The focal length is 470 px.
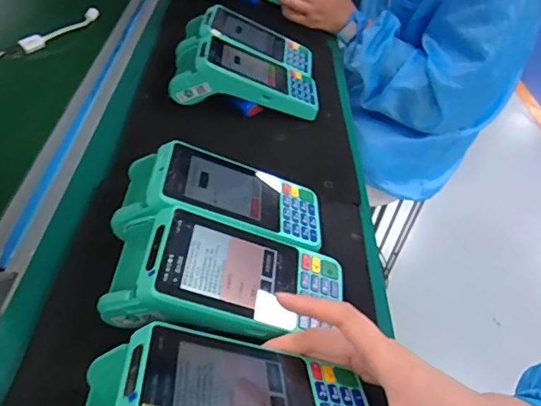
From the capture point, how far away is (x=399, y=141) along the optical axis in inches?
33.94

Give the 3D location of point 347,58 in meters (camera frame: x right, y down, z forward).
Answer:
(0.128, -0.241, 0.785)

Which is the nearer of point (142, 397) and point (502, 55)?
point (142, 397)

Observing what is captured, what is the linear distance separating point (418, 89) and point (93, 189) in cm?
53.3

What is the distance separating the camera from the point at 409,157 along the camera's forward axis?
879mm

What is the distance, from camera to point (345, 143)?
56.2 centimetres

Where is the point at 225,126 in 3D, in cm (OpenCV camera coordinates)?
(-5.1, -8.6, 53.2)

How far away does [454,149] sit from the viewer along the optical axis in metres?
0.865

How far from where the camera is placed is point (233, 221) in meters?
0.368

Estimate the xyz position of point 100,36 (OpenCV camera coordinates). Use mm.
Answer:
(-257, -252, 712)

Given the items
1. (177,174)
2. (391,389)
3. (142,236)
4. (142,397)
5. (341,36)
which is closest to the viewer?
(142,397)

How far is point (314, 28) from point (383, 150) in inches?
10.10

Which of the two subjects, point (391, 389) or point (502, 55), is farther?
point (502, 55)

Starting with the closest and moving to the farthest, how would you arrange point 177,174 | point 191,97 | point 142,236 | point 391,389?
point 391,389
point 142,236
point 177,174
point 191,97

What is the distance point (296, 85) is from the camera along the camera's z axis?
22.78 inches

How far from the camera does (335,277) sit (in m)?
0.370

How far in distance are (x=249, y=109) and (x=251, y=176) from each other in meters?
0.157

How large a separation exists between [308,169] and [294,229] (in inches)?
4.82

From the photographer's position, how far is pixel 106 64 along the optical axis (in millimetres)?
624

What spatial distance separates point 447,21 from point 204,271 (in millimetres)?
594

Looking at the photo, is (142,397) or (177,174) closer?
(142,397)

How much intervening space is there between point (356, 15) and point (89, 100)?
45.2cm

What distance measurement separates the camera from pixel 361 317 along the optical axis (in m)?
0.283
